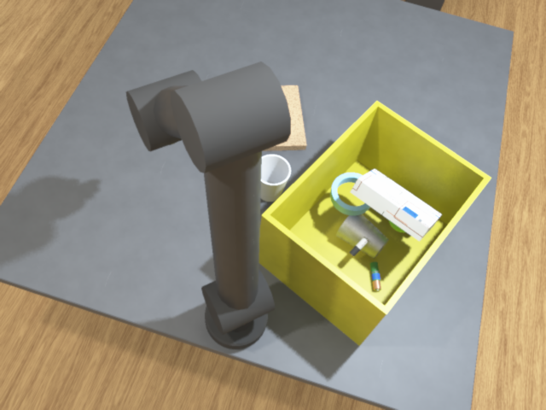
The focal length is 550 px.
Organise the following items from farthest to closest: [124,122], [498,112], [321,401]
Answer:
[321,401] → [498,112] → [124,122]

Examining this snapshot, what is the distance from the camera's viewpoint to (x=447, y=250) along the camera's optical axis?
131.9 centimetres

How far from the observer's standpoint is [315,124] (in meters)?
1.47

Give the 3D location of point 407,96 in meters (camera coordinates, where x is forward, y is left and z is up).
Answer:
(1.547, -0.379, 0.304)

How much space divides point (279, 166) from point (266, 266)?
24.2 cm

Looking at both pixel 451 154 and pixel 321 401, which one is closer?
pixel 451 154

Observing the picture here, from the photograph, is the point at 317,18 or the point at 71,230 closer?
the point at 71,230

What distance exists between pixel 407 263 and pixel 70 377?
124.0 centimetres

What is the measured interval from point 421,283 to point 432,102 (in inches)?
21.86

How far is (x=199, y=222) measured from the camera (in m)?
1.30

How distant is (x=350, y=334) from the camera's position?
1.18 metres

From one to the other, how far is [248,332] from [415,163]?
21.43 inches

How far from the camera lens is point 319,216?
1.33m

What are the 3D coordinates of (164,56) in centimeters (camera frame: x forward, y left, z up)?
(154.4, 30.6, 41.7)

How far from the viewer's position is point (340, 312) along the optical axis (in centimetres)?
113.2

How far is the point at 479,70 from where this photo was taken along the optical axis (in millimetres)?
1621

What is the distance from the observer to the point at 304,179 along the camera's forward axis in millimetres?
1124

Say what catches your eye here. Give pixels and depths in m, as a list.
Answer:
- box [396,203]: 1.139 m
- battery [375,276]: 1.248 m
- cup [360,231]: 1.241 m
